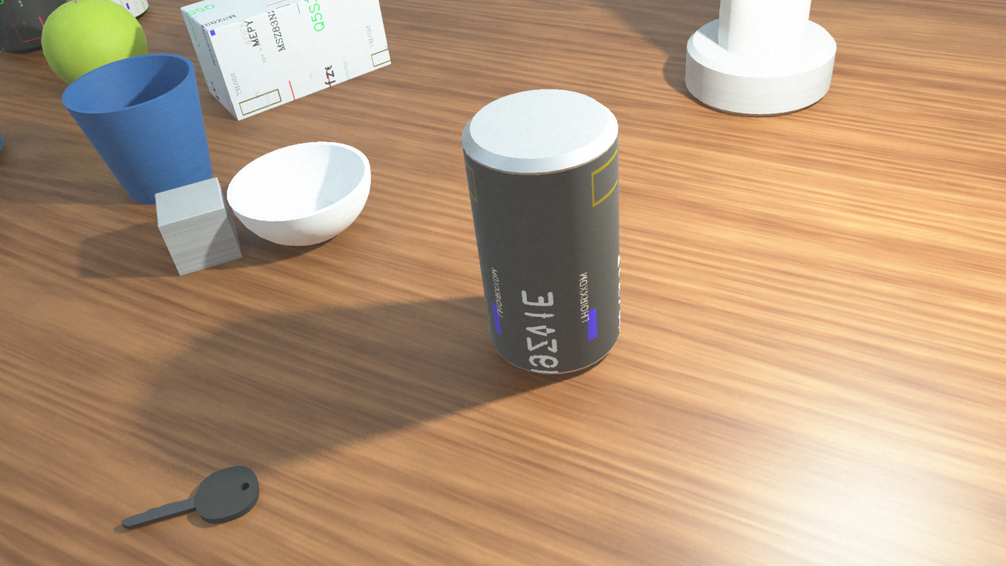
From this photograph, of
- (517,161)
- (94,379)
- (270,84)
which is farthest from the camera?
(270,84)

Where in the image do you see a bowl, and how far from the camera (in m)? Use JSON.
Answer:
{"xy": [302, 192], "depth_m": 0.535}

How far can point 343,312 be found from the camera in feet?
1.484

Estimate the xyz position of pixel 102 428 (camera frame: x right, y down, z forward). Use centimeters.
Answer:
(-19.6, 7.1, 40.4)

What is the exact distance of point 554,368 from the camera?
0.394 metres

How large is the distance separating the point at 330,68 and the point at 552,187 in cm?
39.2

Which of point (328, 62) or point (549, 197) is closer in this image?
point (549, 197)

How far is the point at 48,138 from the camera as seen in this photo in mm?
649

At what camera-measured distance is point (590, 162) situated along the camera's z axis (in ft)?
1.074

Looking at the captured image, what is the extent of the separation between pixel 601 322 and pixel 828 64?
0.296 m

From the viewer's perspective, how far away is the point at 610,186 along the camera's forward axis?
1.134ft

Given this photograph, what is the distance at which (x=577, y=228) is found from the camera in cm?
34.3

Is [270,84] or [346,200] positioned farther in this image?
[270,84]

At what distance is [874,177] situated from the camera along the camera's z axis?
1.640 ft

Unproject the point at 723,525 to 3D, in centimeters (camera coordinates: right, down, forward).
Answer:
(8.8, 9.7, 32.9)

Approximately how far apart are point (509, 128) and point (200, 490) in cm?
20.8

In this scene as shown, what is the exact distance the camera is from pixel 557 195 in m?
0.330

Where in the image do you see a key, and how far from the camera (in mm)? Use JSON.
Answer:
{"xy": [209, 499], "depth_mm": 360}

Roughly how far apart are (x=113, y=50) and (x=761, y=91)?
0.501m
